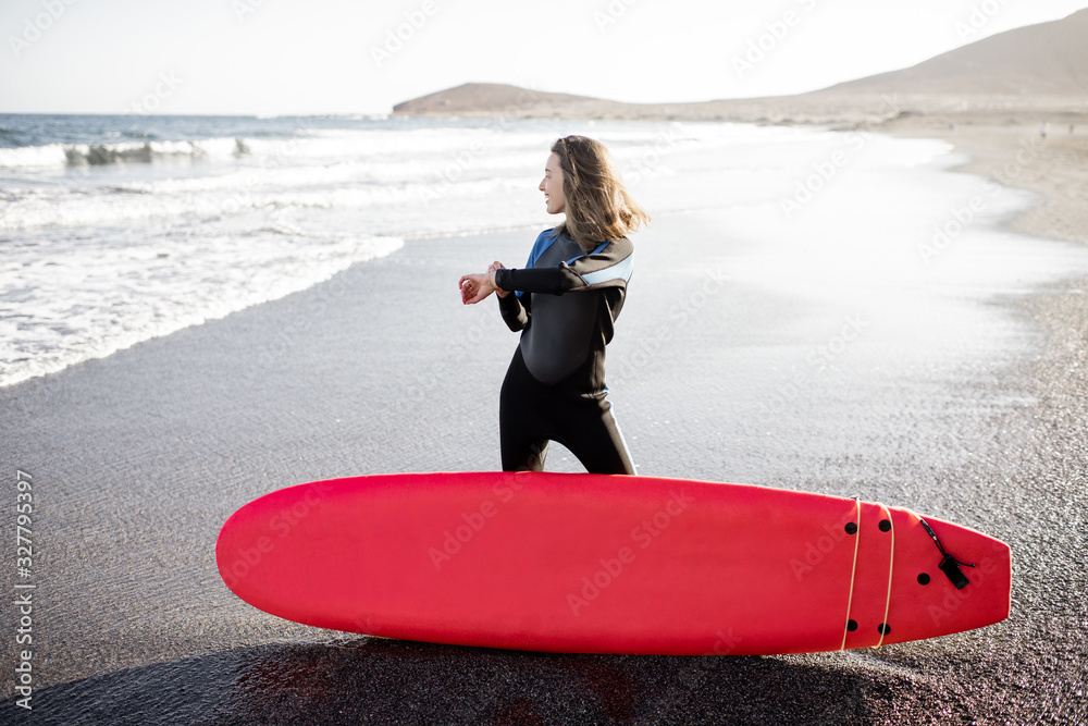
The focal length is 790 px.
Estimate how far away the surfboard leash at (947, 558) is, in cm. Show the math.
Opposite edges: (918, 517), (973, 566)
True size ≈ 22.8 cm
Apparent size = sqrt((973 - 918)^2 + (566 - 517)^2) = 74 px
Distance = focal length * true size / apparent size = 790 * 22.8 / 74 = 243.4 cm
